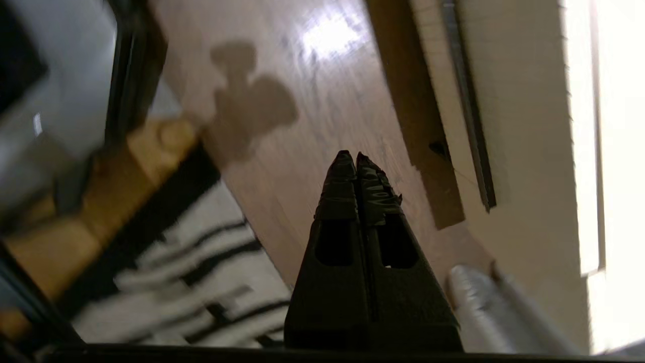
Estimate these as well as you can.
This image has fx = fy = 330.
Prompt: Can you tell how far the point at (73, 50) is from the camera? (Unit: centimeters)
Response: 35.9 cm.

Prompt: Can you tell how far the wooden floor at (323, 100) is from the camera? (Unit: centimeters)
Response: 65.2 cm.

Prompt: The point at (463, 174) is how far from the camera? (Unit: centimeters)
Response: 56.1 cm.

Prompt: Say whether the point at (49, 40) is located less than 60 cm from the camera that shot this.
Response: Yes.

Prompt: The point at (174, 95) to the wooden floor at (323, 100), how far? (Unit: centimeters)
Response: 29.1 cm.

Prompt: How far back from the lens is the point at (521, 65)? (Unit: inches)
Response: 11.8 in.

